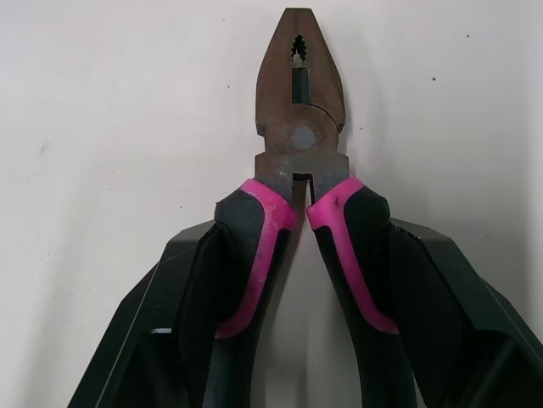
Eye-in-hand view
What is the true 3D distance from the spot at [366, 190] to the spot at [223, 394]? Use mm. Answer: 66 millimetres
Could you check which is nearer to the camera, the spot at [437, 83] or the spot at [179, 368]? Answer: the spot at [179, 368]
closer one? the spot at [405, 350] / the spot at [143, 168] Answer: the spot at [405, 350]
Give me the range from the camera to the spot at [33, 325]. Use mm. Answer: 98 millimetres
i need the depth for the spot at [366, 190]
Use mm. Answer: 95 millimetres
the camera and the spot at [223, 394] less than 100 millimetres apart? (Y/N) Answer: Y
